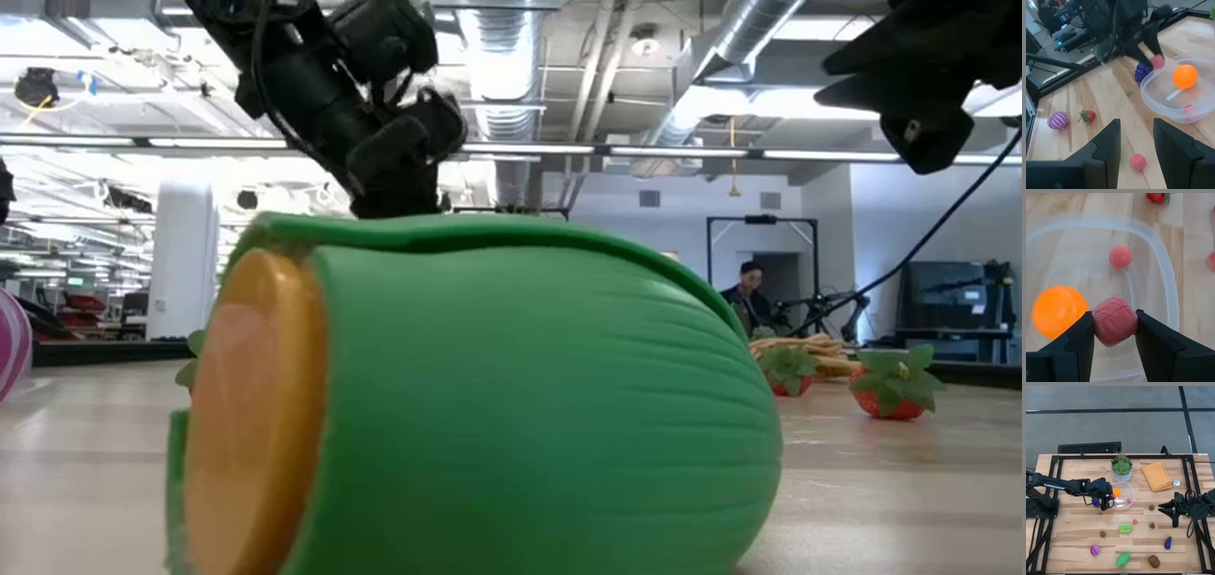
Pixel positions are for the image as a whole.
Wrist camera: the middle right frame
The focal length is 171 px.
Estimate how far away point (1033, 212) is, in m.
0.261
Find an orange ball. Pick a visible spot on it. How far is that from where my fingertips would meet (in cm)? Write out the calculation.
Where the fingertips would meet: at (1113, 318), depth ≈ 11.0 cm
Orange ball: at (1059, 311), depth ≈ 14.9 cm
Ahead = object depth − fingertip depth = 14.9 − 11.0 = 3.9 cm
Right of the fingertips ≈ -4.3 cm
Down from the fingertips ≈ 0.0 cm
Distance = √(ahead² + right² + down²) = √(3.9² + (-4.3)² + 0.0²) = 5.8 cm
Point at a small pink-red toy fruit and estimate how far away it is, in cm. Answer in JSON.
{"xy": [1115, 320], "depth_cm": 9.2}
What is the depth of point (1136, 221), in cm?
25.8
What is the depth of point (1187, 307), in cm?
20.6
